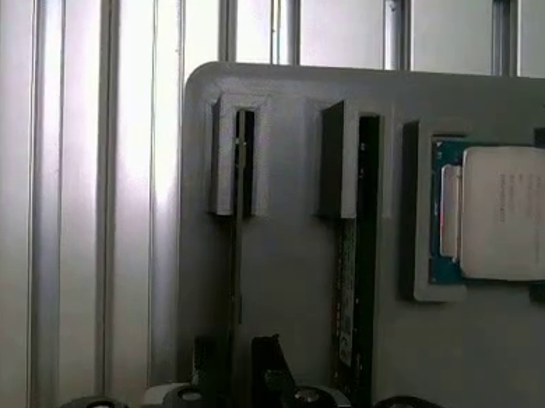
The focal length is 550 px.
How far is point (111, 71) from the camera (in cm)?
18.9
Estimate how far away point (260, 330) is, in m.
0.181
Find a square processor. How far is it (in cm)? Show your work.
Pixel: (512, 210)
Opposite edges: (510, 279), (512, 145)
Span in the image = sqrt((512 - 510)^2 + (279 - 145)^2) = 134 px
Actual span: about 4.2 cm
Depth = focal length * actual span / span in the image = 550 * 4.2 / 134 = 17.2 cm
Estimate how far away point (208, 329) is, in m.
0.181
